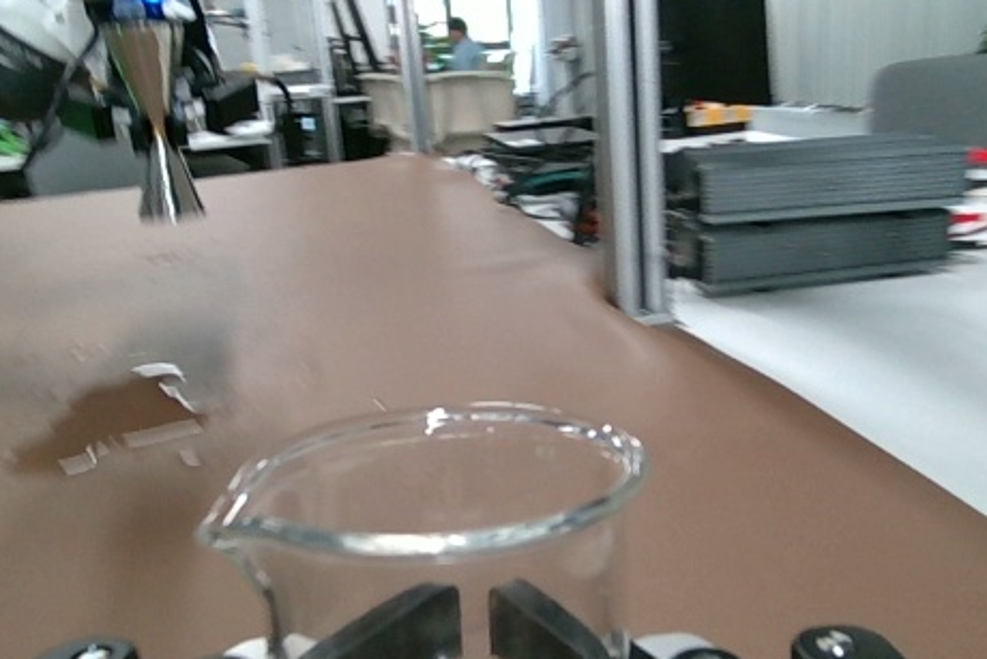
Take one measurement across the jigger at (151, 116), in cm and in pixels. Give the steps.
Physical size ≈ 13.0 cm
Endpoints: (140, 21), (163, 219)
Size in the image = √((163 − 140)² + (219 − 21)²) = 199 px
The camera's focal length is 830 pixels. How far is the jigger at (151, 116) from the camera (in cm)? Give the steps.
Depth = focal length × physical size ÷ size in the image = 830 × 13.0 ÷ 199 = 54.2 cm
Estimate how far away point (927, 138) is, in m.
0.769
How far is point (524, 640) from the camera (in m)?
0.103
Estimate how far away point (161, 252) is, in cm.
107.0
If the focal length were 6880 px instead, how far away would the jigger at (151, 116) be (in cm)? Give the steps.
Depth = focal length × physical size ÷ size in the image = 6880 × 13.0 ÷ 199 = 449.4 cm
